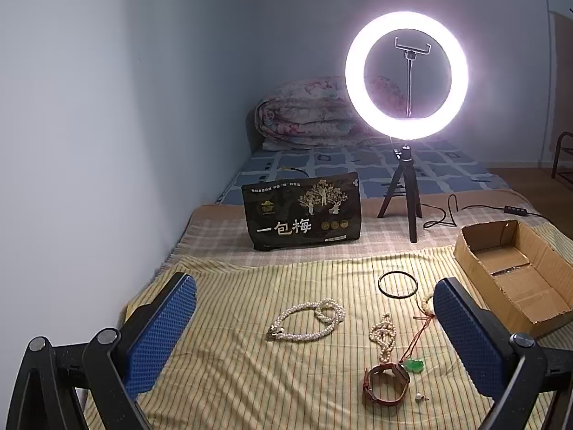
left or right: which way does the black snack bag located at x=319, y=209 go to reach the tripod located at x=405, y=169?
right
To reach the cardboard box located at x=529, y=287, does the black snack bag located at x=319, y=209 need to go left or right, judging by the image?
right
Does the black snack bag located at x=319, y=209 have to move farther from or closer to the camera to get to the cardboard box located at x=529, y=287?
closer
Tell me whether the black snack bag located at x=319, y=209 needs to go down or up in the image to reach the brown leather watch located at x=402, y=377.
down
